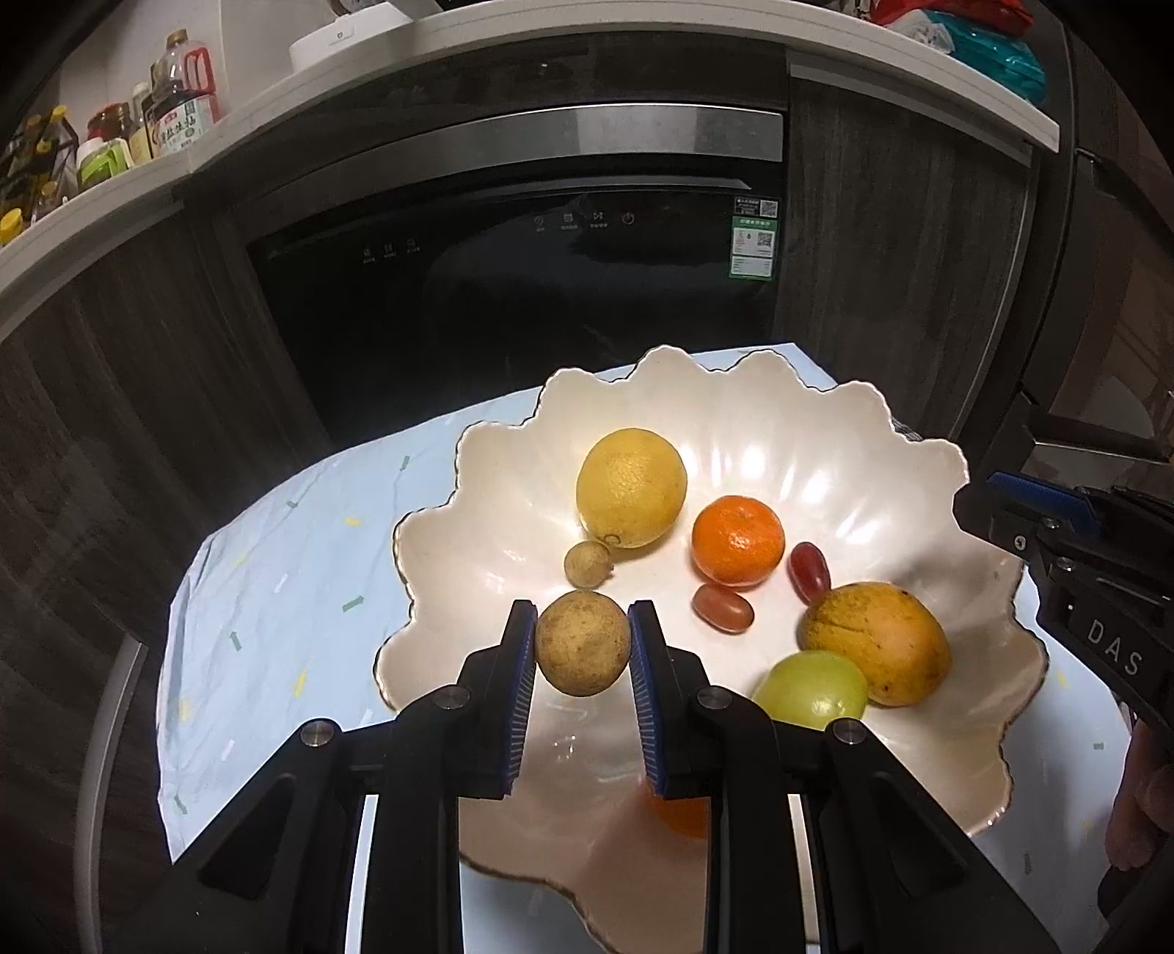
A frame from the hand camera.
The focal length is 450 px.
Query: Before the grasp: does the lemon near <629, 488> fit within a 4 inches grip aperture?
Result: yes
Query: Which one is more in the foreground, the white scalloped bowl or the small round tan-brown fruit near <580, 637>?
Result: the small round tan-brown fruit
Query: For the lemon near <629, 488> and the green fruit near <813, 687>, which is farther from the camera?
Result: the lemon
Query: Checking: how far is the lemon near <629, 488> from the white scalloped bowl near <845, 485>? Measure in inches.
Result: 5.1 inches
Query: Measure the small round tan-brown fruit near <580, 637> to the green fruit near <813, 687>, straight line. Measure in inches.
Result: 3.6 inches
